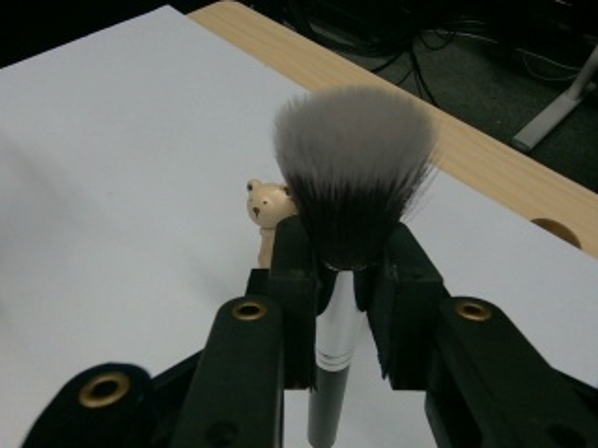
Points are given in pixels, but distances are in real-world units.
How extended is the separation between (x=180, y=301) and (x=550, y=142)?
1.418m

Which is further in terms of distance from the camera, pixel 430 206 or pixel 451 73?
pixel 451 73

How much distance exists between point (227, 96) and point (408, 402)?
33.9 centimetres

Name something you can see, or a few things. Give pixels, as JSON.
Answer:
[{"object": "makeup brush", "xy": [348, 187]}]

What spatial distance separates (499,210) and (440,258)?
0.076m

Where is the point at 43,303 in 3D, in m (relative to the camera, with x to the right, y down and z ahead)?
(-0.181, 0.056, 0.287)

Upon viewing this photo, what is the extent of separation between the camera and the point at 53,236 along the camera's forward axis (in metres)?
0.322

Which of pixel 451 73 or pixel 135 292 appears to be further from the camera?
pixel 451 73

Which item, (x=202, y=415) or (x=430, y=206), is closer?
(x=202, y=415)

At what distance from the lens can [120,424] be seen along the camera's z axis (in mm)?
52

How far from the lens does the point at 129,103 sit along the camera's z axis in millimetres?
422

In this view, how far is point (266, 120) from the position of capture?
40.9 centimetres

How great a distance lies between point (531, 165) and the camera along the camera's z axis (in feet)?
1.306

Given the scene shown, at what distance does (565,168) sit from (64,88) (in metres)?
1.357

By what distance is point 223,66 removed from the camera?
0.465m

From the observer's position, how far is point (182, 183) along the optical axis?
0.356 m

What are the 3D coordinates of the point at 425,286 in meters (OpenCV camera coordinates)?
(0.023, 0.011, 0.073)

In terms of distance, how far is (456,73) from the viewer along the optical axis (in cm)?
155.2
